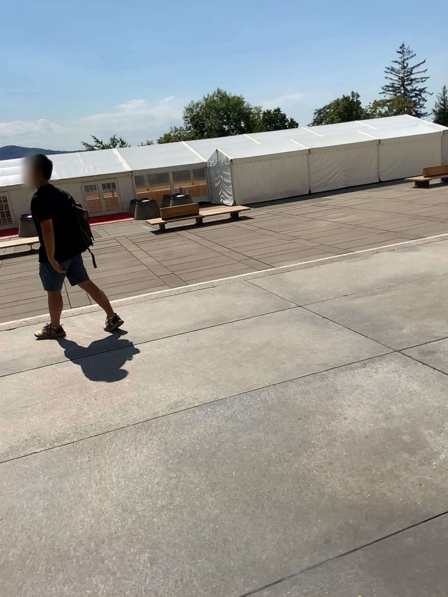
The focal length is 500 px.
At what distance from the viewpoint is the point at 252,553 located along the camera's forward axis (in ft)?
6.03

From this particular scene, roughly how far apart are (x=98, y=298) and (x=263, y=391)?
2125 mm

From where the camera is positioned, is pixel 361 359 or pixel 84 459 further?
pixel 361 359

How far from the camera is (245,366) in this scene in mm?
3535

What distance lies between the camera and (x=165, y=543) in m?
1.95

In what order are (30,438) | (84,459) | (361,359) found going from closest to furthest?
1. (84,459)
2. (30,438)
3. (361,359)

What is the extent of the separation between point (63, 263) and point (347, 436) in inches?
119

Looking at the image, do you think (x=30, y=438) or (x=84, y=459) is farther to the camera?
(x=30, y=438)

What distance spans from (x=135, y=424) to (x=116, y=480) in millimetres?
532

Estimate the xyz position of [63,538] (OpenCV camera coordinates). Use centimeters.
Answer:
(-67, 103, 206)

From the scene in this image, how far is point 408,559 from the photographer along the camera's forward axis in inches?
69.0

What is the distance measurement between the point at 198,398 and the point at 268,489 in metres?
1.04

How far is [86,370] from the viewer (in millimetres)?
3777

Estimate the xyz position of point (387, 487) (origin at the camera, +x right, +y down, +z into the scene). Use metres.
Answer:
(0.70, 0.83, 2.11)

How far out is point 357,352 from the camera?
11.6 ft

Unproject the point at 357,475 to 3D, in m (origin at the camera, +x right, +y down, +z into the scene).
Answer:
(0.60, 0.82, 2.20)

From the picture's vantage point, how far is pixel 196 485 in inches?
89.6

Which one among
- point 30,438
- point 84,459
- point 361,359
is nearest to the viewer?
point 84,459

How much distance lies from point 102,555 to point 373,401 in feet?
5.41

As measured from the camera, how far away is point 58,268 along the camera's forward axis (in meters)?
4.47

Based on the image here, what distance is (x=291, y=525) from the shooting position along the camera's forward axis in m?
1.96

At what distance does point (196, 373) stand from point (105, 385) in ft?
2.17
